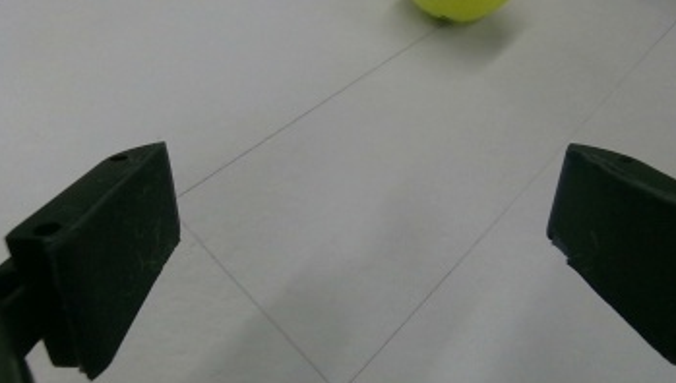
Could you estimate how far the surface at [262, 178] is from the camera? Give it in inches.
About 6.6 in

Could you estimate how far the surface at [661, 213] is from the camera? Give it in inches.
About 2.7 in

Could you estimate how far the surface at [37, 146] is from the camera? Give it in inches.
About 6.6 in

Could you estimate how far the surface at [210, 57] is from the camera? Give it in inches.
About 8.1 in

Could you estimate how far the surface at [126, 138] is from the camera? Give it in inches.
About 6.8 in

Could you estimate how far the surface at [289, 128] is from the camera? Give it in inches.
About 7.2 in

